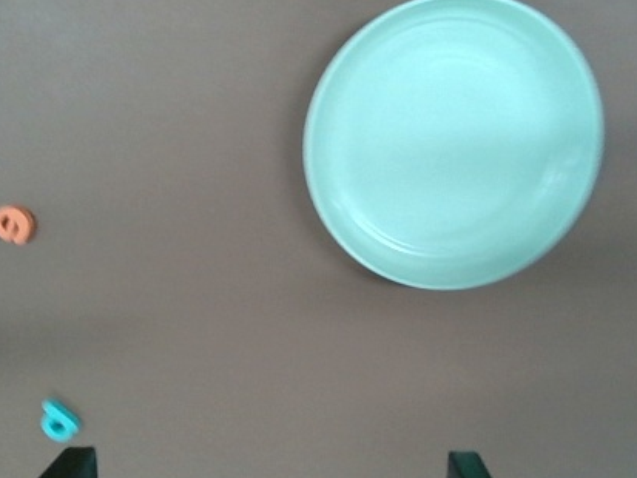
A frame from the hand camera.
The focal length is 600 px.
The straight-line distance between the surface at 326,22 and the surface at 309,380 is twenty-seven centimetres.
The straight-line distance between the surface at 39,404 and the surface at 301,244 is twenty-five centimetres.
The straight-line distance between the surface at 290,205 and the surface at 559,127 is nineteen centimetres.
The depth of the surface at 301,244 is forty-four centimetres.
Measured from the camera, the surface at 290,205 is forty-three centimetres away.
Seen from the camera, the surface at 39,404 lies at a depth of forty-seven centimetres.
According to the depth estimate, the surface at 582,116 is forty centimetres from the camera.
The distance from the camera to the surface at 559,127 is forty-one centimetres.
